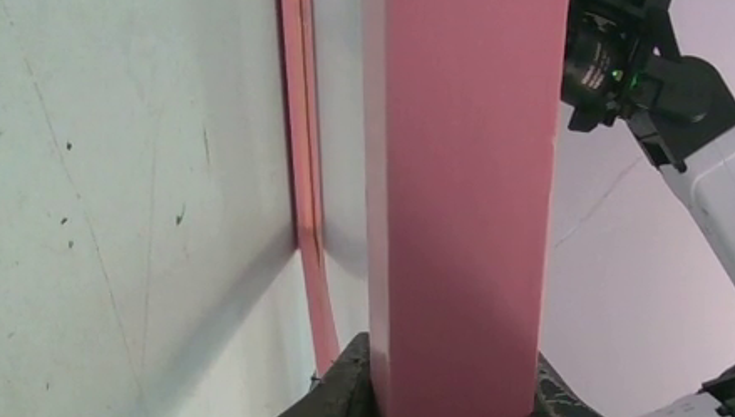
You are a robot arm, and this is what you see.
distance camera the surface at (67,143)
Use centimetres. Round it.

23 cm

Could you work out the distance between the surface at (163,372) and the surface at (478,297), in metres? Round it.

0.24 m

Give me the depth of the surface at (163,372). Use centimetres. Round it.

30 cm

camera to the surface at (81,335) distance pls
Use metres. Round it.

0.23 m

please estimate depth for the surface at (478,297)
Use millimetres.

88 mm

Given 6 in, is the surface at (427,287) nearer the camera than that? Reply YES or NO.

YES

